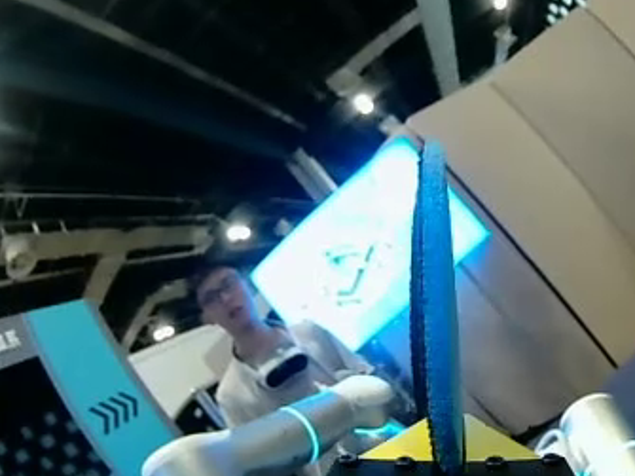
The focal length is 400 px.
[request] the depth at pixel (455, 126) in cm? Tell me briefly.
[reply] The distance between the lens and pixel (455, 126) is 194 cm.
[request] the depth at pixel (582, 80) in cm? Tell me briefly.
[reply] The distance between the lens and pixel (582, 80) is 180 cm.
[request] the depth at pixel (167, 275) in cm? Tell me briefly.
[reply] The distance between the lens and pixel (167, 275) is 562 cm.
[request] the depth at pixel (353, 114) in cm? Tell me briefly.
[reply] The distance between the lens and pixel (353, 114) is 558 cm.
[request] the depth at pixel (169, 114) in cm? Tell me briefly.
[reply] The distance between the lens and pixel (169, 114) is 417 cm.
